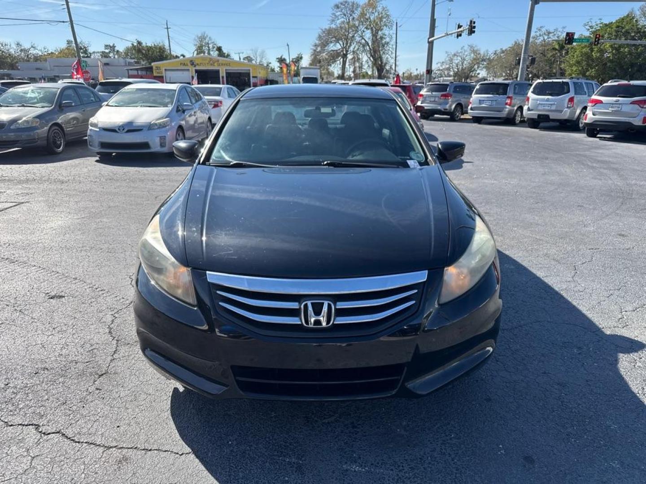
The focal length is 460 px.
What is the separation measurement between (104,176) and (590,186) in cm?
870

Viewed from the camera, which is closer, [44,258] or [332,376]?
[332,376]

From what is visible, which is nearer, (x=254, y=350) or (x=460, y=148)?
(x=254, y=350)

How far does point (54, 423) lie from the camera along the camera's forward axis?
237 cm

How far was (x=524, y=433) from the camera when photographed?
235 centimetres

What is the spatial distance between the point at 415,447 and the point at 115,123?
925 cm

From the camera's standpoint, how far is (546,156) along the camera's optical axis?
11.3 m

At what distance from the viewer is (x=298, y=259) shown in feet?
6.81

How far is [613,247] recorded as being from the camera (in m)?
4.99

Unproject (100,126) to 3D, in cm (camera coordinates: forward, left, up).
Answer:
(947, 463, 240)

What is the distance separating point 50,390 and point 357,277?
1953 mm

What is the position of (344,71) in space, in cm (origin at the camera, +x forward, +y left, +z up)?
(7188, -343, 2684)

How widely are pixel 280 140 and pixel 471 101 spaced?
18510 millimetres

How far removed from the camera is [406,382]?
2096 millimetres

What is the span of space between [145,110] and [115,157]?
1.36 meters

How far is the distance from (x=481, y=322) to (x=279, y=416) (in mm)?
1162

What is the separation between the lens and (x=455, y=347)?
7.04ft

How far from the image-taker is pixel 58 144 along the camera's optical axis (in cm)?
1062

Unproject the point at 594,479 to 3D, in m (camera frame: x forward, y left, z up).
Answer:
(2.06, -1.23, -1.08)

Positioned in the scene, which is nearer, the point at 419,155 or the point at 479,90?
the point at 419,155

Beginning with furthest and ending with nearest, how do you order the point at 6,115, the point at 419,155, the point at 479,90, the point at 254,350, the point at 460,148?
the point at 479,90 → the point at 6,115 → the point at 460,148 → the point at 419,155 → the point at 254,350

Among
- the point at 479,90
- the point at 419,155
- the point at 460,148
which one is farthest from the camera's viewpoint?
the point at 479,90

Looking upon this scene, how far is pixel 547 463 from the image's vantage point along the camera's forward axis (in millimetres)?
2154
